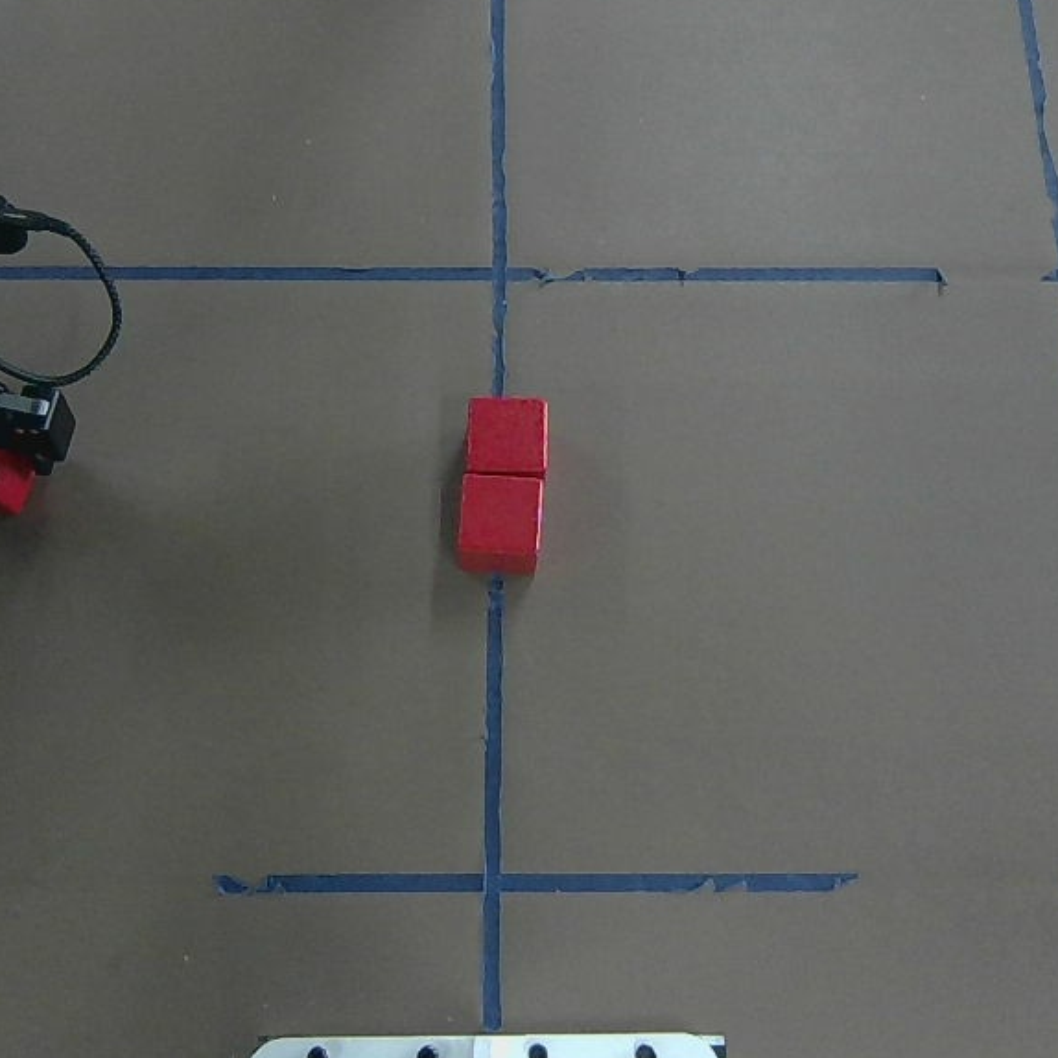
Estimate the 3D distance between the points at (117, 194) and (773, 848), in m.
0.623
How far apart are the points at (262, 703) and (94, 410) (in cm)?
23.0
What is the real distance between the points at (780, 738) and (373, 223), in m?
0.442
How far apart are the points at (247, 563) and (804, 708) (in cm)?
36.0
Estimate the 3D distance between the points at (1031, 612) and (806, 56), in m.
0.439
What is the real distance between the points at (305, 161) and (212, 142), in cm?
6.9
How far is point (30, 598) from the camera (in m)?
0.817
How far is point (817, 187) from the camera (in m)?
0.927
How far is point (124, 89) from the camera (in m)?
0.947
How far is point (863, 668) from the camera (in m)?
0.802
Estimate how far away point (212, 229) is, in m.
0.907
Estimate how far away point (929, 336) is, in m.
0.887
